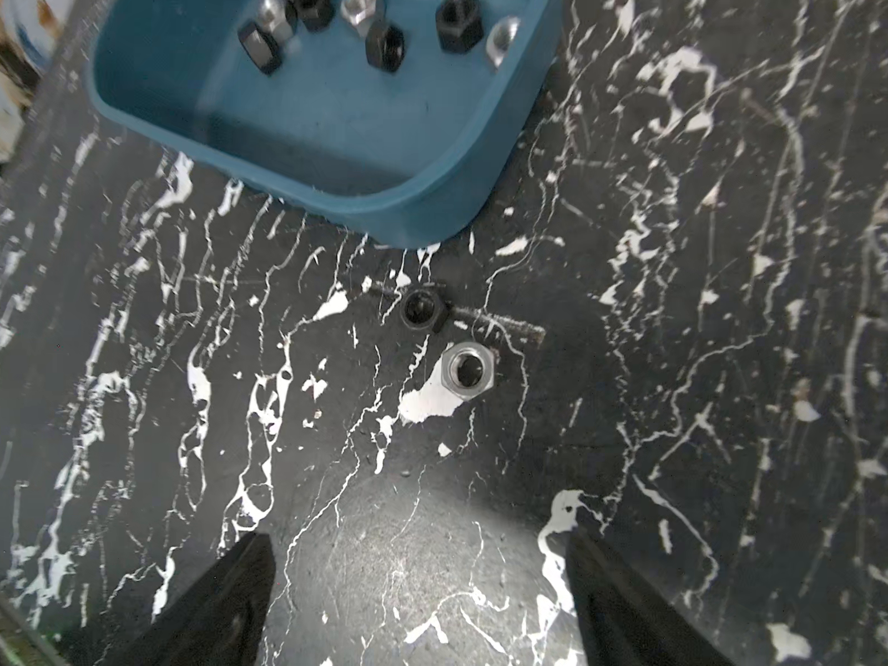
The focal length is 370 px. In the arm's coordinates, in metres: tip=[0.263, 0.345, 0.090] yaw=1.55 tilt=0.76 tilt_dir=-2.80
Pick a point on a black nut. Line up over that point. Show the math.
Black nut: at (460, 29)
Spot straight below the gripper: (477, 501)
Error right in the image ~ 0.001 m
Error up in the image ~ 0.218 m
Image right, in the arm's axes = (cos(yaw), sin(yaw)) = (cos(1.55), sin(1.55)) = (0.021, 1.000)
Image up, in the arm's axes = (-sin(yaw), cos(yaw)) = (-1.000, 0.021)
Move = error right * image right + error up * image up = 0.001 * (0.021, 1.000) + 0.218 * (-1.000, 0.021) = (-0.218, 0.006) m
Goal = tip + move = (0.263, 0.345) + (-0.218, 0.006) = (0.045, 0.351) m
Distance to move = sqrt((-0.218)**2 + 0.006**2) = 0.218 m
Lined up to begin with (within 0.02 m)? 0.218 >= 0.02, so no
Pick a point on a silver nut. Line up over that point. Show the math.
Silver nut: at (467, 362)
Spot straight below the gripper: (477, 501)
Error right in the image ~ -0.002 m
Error up in the image ~ 0.058 m
Image right, in the arm's axes = (cos(yaw), sin(yaw)) = (cos(1.55), sin(1.55)) = (0.021, 1.000)
Image up, in the arm's axes = (-sin(yaw), cos(yaw)) = (-1.000, 0.021)
Move = error right * image right + error up * image up = -0.002 * (0.021, 1.000) + 0.058 * (-1.000, 0.021) = (-0.058, -0.001) m
Goal = tip + move = (0.263, 0.345) + (-0.058, -0.001) = (0.205, 0.344) m
Distance to move = sqrt((-0.058)**2 + (-0.001)**2) = 0.058 m
Lined up to begin with (within 0.02 m)? 0.058 >= 0.02, so no
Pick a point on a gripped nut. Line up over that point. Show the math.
Gripped nut: at (256, 43)
Spot straight below the gripper: (477, 501)
Error right in the image ~ -0.129 m
Error up in the image ~ 0.252 m
Image right, in the arm's axes = (cos(yaw), sin(yaw)) = (cos(1.55), sin(1.55)) = (0.021, 1.000)
Image up, in the arm's axes = (-sin(yaw), cos(yaw)) = (-1.000, 0.021)
Move = error right * image right + error up * image up = -0.129 * (0.021, 1.000) + 0.252 * (-1.000, 0.021) = (-0.255, -0.124) m
Goal = tip + move = (0.263, 0.345) + (-0.255, -0.124) = (0.008, 0.221) m
Distance to move = sqrt((-0.255)**2 + (-0.124)**2) = 0.284 m
Lined up to begin with (within 0.02 m)? 0.284 >= 0.02, so no
